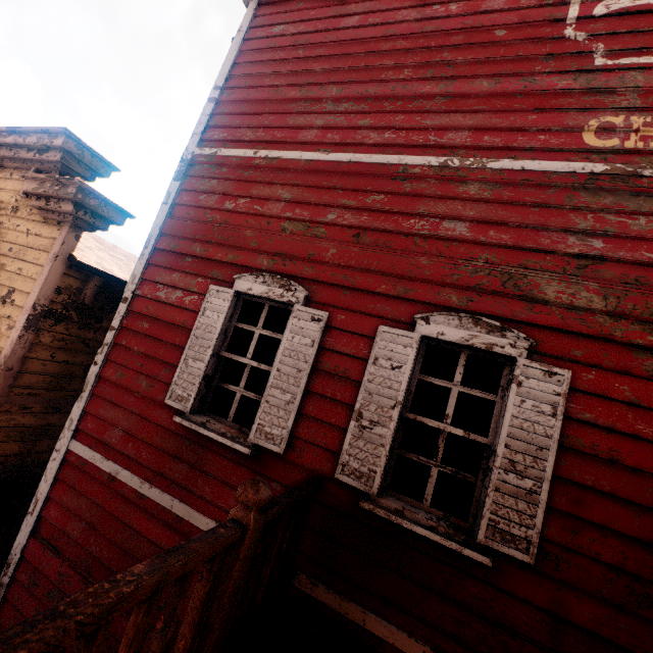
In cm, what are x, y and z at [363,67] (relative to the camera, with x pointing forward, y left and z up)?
(390, -44, 309)

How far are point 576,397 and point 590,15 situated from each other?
366 cm

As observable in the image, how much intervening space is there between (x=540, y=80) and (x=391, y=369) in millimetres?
3158

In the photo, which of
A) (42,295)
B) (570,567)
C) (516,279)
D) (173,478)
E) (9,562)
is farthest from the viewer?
(42,295)

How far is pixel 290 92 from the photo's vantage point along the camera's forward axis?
418cm

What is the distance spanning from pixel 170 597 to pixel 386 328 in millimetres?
2270

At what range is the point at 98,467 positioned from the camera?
362 centimetres

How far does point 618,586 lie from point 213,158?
558cm

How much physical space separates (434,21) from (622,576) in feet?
17.7

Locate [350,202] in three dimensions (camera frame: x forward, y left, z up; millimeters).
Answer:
(3459, -254, 1313)

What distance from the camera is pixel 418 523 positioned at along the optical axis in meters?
2.45

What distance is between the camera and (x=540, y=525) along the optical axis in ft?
7.39

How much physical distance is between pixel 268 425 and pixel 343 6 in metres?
5.32

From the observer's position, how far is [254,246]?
12.2ft

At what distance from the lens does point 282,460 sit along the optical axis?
3000 millimetres

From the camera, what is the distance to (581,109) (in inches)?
116

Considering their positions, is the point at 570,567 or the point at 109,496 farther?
the point at 109,496

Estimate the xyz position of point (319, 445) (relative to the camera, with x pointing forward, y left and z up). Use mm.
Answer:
(2908, 59, -1059)

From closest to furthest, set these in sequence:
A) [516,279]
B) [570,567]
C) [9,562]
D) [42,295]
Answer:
[570,567] < [516,279] < [9,562] < [42,295]

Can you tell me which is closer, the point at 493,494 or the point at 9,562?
the point at 493,494

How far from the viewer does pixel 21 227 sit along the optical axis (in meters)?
5.11

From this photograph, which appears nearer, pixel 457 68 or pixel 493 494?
pixel 493 494

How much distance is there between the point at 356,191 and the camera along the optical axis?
3484 millimetres
